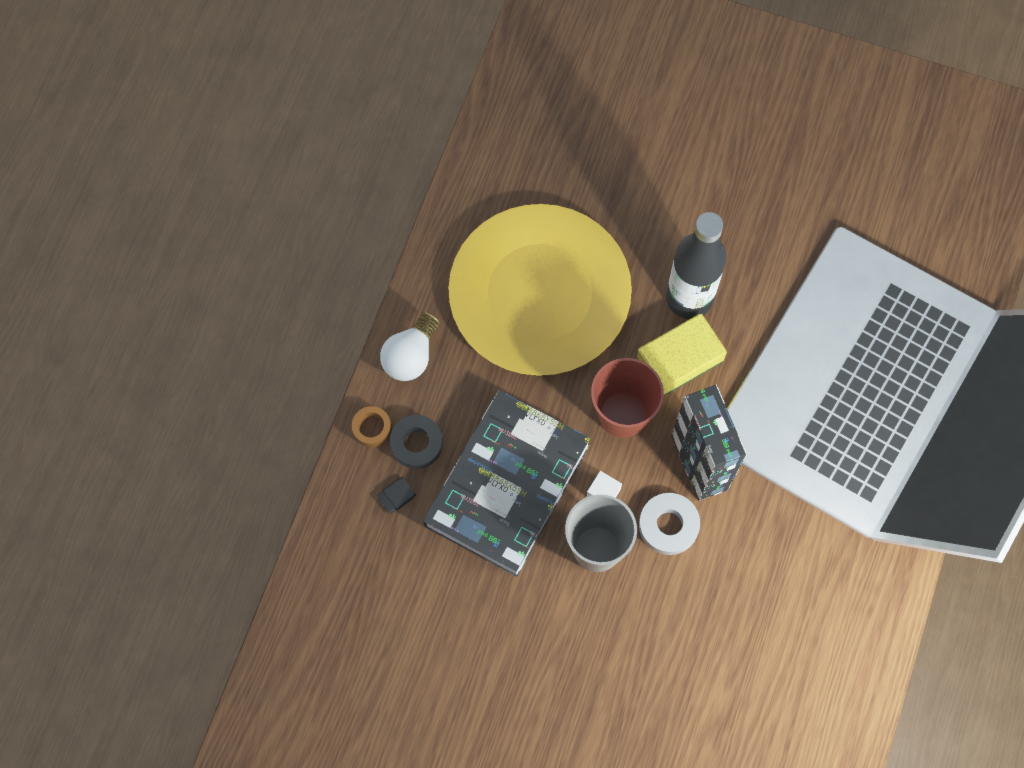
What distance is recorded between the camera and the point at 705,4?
2037mm

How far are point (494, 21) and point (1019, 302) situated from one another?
1050 millimetres

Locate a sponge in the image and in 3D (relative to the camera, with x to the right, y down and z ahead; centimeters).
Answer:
[683, 353], at (21.0, -3.7, 185.3)

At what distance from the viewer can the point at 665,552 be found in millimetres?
1805

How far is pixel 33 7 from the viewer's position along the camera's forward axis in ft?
9.095

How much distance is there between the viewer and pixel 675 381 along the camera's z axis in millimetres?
1844

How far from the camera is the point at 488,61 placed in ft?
6.618

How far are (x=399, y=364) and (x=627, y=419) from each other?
0.945 feet

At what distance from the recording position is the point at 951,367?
1.869 meters

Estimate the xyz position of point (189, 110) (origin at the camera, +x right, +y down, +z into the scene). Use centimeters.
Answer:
(-57.7, -48.9, 270.5)

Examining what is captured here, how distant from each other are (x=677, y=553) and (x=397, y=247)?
1000 millimetres

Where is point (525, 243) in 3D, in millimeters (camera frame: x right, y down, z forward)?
(17, -180, 1934)

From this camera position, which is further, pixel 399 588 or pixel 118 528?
pixel 118 528

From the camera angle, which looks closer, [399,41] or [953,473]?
[953,473]

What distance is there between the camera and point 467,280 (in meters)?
1.912

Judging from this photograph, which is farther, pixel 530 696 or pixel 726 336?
pixel 726 336

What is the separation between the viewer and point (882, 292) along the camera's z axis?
189.9 cm

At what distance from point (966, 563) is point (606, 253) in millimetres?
928
